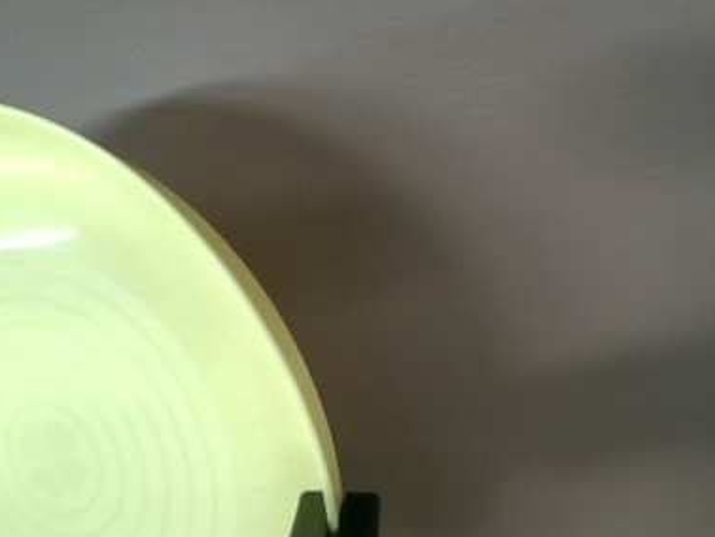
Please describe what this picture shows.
Part of a shiny, pale yellow-green round dish with faint rings in its middle is seen from above, with dark gripper tips at its rim and shadows on a plain grey-brown surface.

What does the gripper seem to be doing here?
It seems to be gripping a dish by its rim, either to pick it up or to put it down.

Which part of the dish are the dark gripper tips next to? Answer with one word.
Rim

Calculate the distance from the surface at (163, 59) to the plate located at (31, 405). A rough figure will do.
My estimate is 11 cm.

Range to the plate located at (31, 405)? A rough figure will do.
19 cm from the camera.

Could you estimate how far the surface at (379, 210) is from the camera? A rough figure will do.
21 cm, roughly.

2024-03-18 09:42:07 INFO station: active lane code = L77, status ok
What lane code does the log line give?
The log line gives the lane code as L77.

